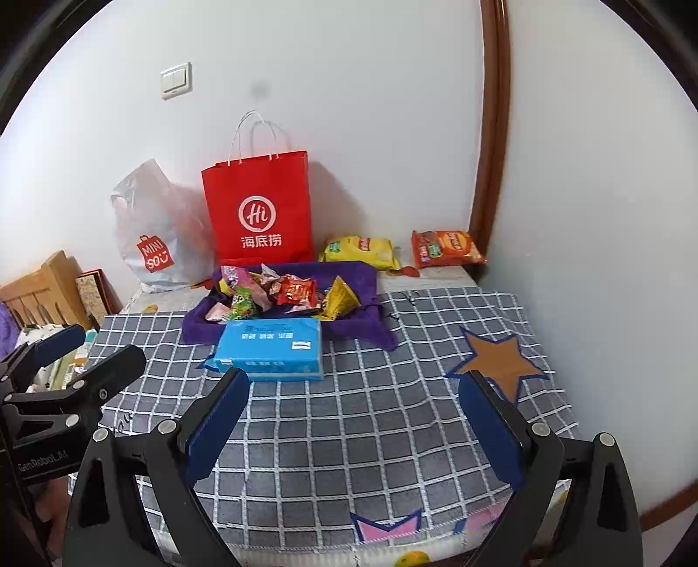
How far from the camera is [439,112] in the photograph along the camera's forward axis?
53.3 centimetres

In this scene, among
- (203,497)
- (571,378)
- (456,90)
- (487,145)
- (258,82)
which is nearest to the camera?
(203,497)

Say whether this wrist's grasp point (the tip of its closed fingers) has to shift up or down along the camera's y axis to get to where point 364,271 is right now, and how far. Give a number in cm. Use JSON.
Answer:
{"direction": "up", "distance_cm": 8.9}

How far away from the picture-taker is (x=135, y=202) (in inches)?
15.42

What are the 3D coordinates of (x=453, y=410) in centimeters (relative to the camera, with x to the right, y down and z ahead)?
(13.5, 15.5, 32.8)

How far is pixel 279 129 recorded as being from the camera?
20.55 inches

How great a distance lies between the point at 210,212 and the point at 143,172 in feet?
0.617

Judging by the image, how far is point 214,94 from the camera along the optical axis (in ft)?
1.418

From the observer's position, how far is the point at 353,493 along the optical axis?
0.248 m

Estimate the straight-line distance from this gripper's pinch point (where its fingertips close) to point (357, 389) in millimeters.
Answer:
258

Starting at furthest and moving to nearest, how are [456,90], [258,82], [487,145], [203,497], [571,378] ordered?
[487,145] > [456,90] > [258,82] > [571,378] > [203,497]

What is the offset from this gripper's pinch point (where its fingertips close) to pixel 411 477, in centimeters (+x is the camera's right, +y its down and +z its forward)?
(6.6, 17.7, 13.1)

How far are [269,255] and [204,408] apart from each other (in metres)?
0.549

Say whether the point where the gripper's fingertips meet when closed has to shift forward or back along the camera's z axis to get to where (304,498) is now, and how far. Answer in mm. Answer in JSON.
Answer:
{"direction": "forward", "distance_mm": 110}

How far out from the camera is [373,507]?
0.768 feet

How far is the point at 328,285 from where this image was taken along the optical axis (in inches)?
22.43

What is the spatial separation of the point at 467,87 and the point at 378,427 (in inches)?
30.26

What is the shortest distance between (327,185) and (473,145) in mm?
411

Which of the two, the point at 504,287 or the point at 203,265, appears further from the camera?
the point at 504,287

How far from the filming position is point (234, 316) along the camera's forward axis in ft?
1.435

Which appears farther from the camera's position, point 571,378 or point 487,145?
point 487,145

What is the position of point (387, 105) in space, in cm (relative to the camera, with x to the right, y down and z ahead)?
(7.7, -45.2, 51.6)

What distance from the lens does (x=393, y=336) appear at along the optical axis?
44.4 centimetres

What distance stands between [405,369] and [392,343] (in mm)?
53

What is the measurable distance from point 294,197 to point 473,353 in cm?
45.2

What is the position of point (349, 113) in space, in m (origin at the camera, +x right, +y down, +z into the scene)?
(-0.011, -0.427, 0.521)

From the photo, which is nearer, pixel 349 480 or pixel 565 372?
pixel 349 480
